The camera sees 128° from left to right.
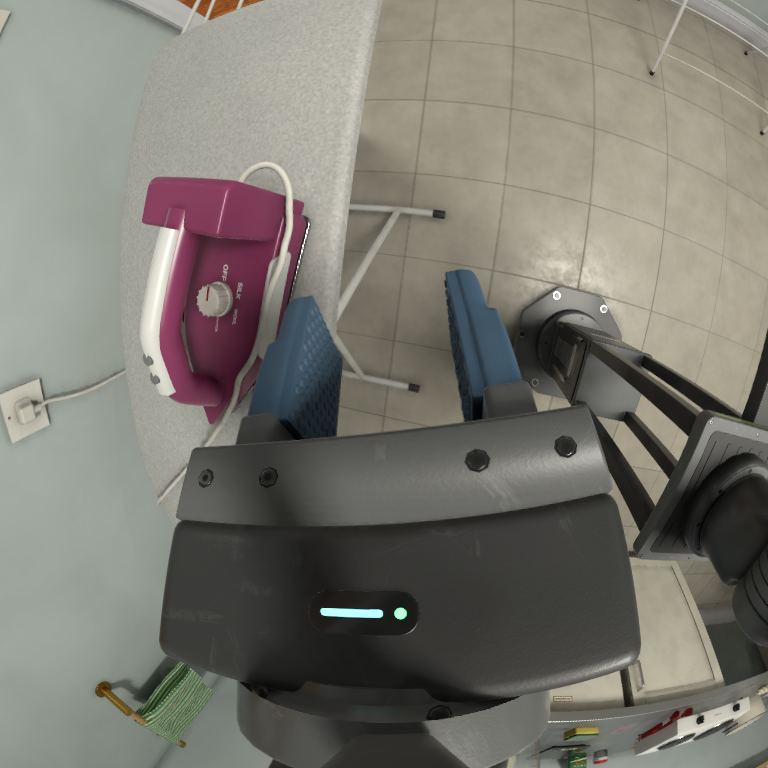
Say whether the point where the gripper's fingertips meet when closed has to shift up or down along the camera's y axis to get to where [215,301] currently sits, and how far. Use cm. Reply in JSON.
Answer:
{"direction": "up", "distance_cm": 5.1}

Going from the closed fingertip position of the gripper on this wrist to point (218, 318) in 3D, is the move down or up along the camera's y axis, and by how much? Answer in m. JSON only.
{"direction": "up", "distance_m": 0.041}

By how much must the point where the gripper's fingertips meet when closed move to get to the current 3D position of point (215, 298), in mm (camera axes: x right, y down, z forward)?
(-155, -54, 151)

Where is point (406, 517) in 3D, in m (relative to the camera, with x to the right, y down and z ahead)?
(0.004, 0.024, 0.058)

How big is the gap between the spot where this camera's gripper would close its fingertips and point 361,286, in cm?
112.8

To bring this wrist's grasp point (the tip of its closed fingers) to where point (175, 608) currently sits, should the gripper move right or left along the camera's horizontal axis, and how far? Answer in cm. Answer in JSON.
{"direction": "left", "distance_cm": 4.5}

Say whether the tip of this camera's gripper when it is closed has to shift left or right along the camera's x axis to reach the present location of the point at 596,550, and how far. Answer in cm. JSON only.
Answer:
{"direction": "right", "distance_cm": 3.4}

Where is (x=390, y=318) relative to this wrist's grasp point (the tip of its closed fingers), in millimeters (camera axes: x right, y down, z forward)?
(22, -211, 1086)

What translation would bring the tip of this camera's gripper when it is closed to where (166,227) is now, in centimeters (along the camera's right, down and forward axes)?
(-16.6, -9.4, 7.5)

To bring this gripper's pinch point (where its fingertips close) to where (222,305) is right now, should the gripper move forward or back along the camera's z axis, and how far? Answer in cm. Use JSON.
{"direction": "forward", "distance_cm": 16.0}

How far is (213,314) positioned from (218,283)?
0.031 meters

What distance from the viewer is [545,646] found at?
0.126ft

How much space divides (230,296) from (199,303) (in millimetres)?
32

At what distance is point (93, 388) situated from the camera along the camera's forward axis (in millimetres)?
462

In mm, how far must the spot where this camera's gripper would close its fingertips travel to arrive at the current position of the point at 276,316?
218

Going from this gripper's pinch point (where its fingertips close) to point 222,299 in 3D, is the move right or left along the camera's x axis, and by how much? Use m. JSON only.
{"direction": "left", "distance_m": 0.150}

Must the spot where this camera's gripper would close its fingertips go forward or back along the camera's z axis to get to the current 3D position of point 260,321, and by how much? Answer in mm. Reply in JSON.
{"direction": "forward", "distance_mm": 160}

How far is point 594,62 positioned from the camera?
68.3 cm

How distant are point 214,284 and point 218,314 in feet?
0.096

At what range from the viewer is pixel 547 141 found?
0.866 m
